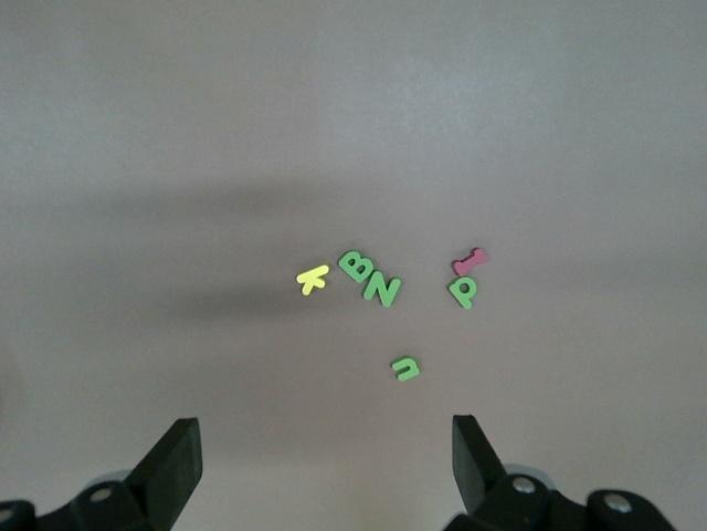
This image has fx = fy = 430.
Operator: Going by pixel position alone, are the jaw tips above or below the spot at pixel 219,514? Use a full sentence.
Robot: The jaw tips appear above the spot at pixel 219,514 in the photo.
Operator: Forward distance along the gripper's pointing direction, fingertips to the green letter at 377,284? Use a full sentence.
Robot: Moving straight along its axis, the tool tip reaches the level of the green letter at 377,284 after 0.269 m.
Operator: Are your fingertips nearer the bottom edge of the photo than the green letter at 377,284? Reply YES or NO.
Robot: YES.
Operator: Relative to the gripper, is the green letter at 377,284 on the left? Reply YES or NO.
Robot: NO.
